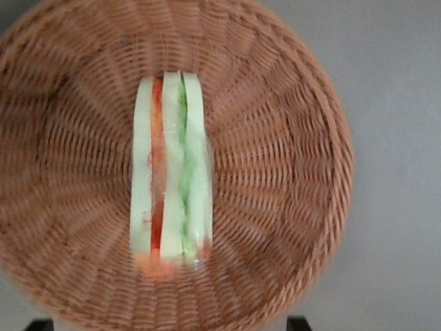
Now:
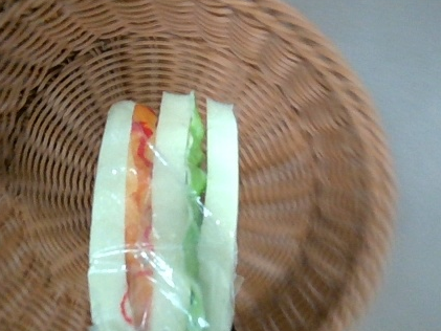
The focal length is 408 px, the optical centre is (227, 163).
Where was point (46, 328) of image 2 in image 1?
[65, 278]
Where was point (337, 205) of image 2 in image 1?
[310, 174]
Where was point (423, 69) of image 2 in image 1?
[377, 68]
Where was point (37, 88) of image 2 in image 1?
[68, 74]
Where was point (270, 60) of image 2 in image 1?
[257, 54]
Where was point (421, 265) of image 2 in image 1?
[380, 230]
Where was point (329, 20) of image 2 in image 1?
[303, 27]
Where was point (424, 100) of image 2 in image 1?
[379, 92]
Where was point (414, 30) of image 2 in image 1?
[369, 37]
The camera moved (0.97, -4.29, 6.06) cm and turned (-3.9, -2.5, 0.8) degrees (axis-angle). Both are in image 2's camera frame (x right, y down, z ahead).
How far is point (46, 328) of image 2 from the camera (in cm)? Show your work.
Same point in image 1: (65, 278)
Lens distortion: small
With the camera's turn undone = (65, 278) rotated by (3.9, 2.5, -0.8) degrees = (89, 249)
Shift in y = 249 − 328 = -79 px
Pixels from centre = 249 − 163 = 86 px
Depth = (focal length × move down − pixels from centre × move ahead) / shift = (408 × (-4.29) − 86 × 6.06) / (-79) = (-1750.32 − 521.16) / (-79) = -2271.48 / (-79) = 28.8 cm
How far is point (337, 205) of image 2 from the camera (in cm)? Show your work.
Same point in image 1: (310, 174)
Lens distortion: small
With the camera's turn undone = (310, 174) rotated by (3.9, 2.5, -0.8) degrees = (329, 145)
Shift in y = 145 − 205 = -60 px
Pixels from centre = 145 − 163 = -18 px
Depth = (focal length × move down − pixels from centre × move ahead) / shift = (408 × (-4.29) − (-18) × 6.06) / (-60) = (-1750.32 − (-109.08)) / (-60) = -1641.24 / (-60) = 27.4 cm
